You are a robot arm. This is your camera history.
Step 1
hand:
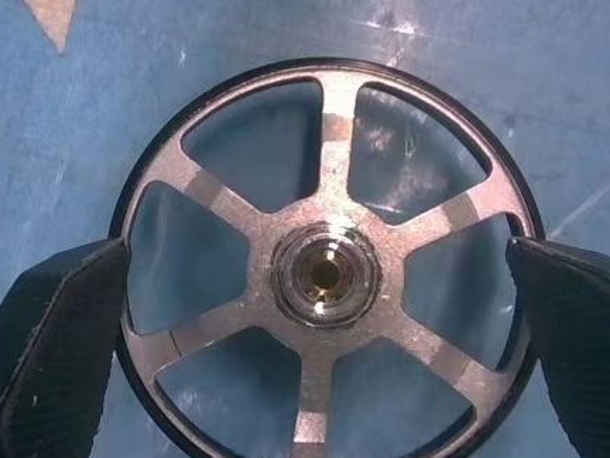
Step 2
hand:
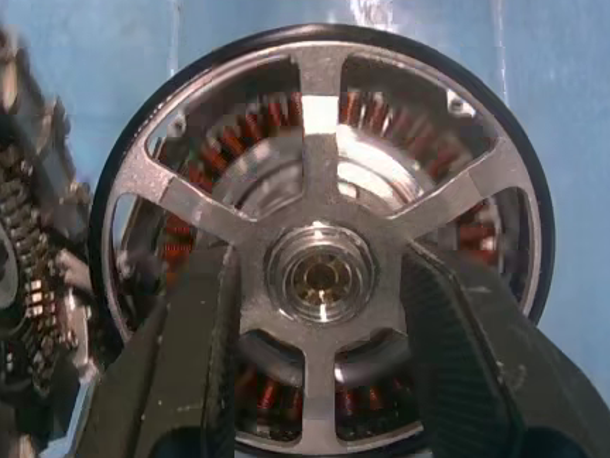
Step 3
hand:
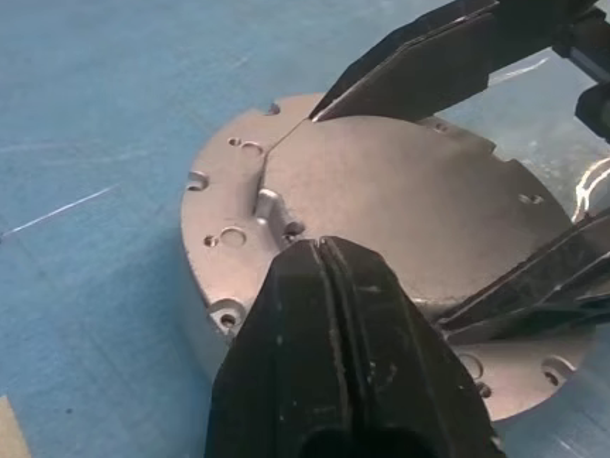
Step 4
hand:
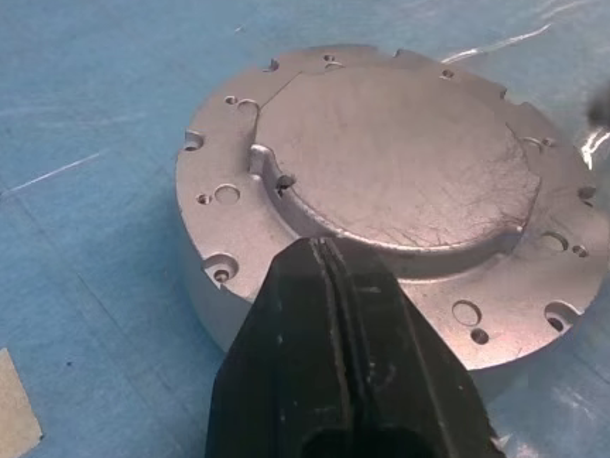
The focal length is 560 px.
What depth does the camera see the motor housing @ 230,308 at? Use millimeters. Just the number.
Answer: 110
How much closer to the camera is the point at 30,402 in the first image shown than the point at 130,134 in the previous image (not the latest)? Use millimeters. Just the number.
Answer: 133
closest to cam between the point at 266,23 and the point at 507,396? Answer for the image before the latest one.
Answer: point at 507,396
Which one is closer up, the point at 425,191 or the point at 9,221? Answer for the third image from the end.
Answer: point at 9,221
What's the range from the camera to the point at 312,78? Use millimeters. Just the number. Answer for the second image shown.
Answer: 106
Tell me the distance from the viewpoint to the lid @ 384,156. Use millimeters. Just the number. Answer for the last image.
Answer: 124
